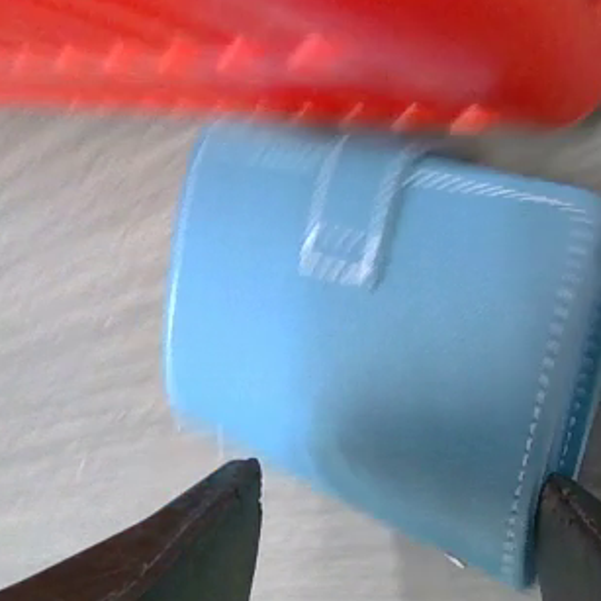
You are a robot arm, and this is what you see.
0.04 m wide hole, the blue card holder at x=394, y=316 pass or not
=> no
